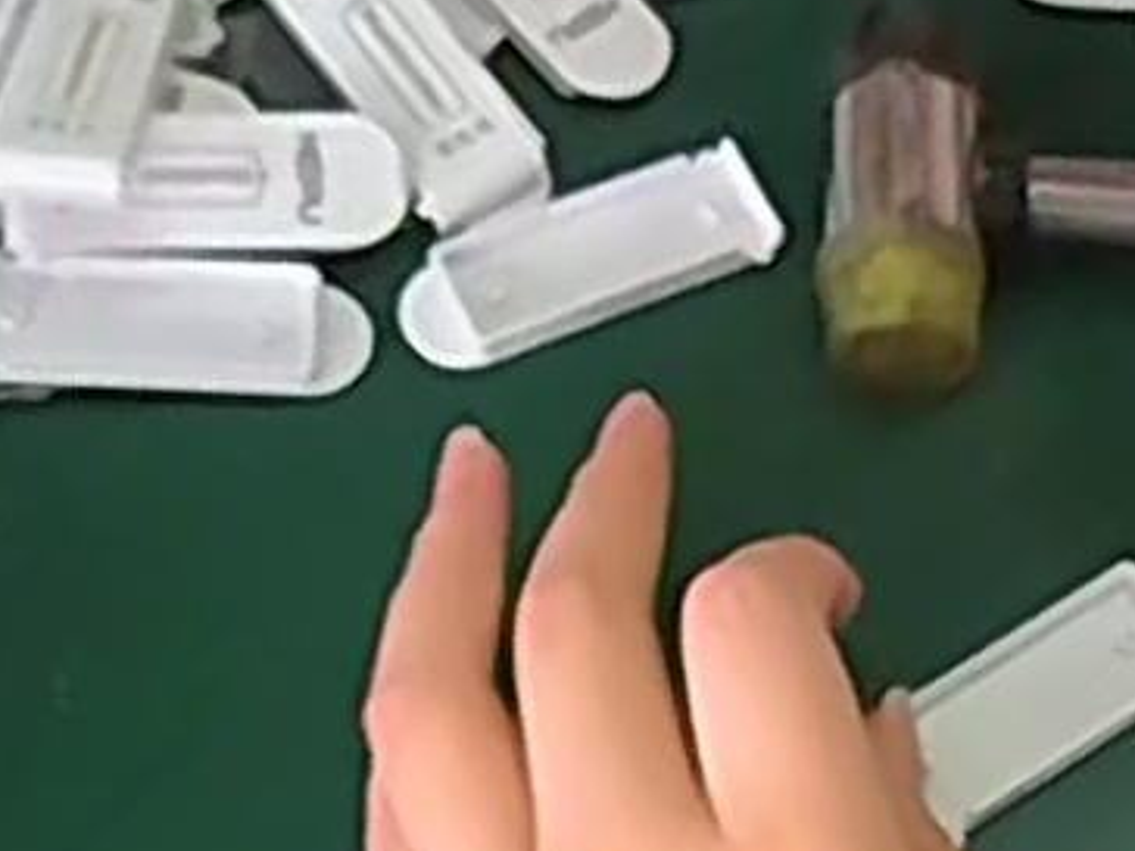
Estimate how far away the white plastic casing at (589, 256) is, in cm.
36.3
